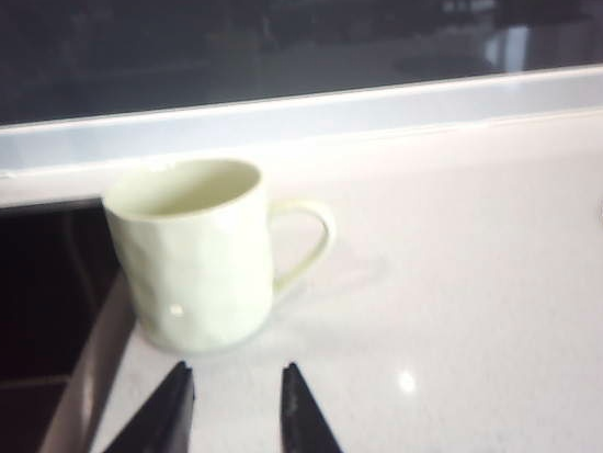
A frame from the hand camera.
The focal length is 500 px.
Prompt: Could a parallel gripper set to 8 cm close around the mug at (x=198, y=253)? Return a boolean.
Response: False

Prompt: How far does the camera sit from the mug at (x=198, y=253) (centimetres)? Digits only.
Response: 25.6

